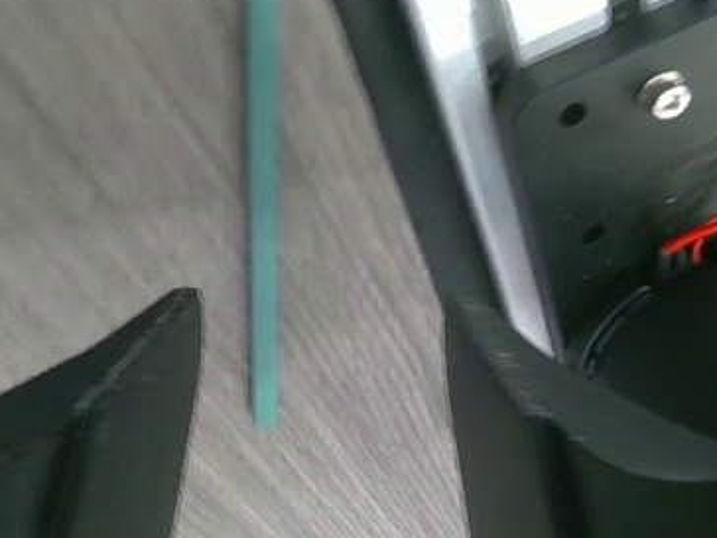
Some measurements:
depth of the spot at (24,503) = 6.9 centimeters
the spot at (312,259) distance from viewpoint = 19.2 centimeters
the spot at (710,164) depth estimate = 19.7 centimeters
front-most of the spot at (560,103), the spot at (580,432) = the spot at (580,432)
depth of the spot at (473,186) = 19.0 centimeters
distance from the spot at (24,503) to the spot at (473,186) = 14.1 centimeters
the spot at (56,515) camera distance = 7.7 centimeters
